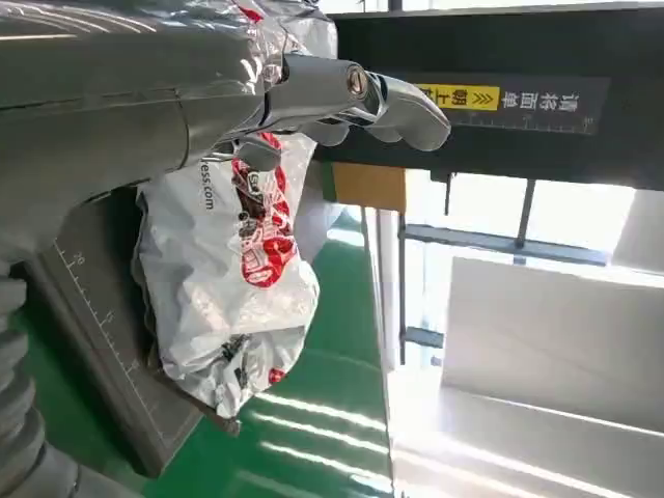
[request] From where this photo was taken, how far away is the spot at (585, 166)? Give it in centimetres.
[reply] 39.9cm
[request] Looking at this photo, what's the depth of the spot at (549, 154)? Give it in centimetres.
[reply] 40.8cm
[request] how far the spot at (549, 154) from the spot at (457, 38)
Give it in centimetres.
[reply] 13.5cm
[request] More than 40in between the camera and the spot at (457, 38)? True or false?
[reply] false
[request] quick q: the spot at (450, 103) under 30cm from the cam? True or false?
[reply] false
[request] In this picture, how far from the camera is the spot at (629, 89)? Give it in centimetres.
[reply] 35.7cm
